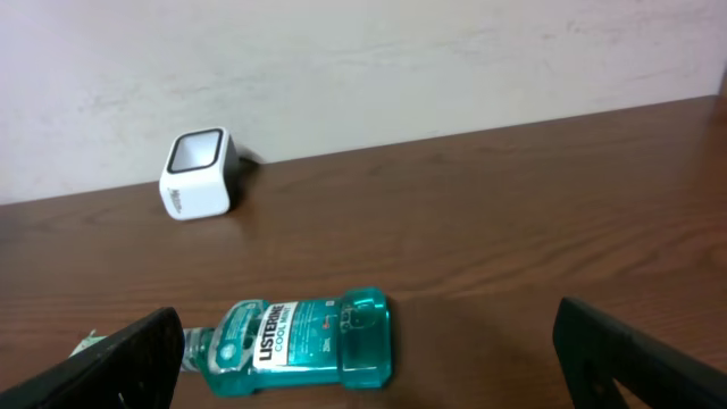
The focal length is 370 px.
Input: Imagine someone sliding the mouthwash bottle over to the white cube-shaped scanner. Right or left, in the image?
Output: left
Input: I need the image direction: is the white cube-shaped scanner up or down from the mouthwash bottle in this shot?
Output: up
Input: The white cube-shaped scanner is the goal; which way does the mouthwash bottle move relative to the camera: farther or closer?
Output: farther
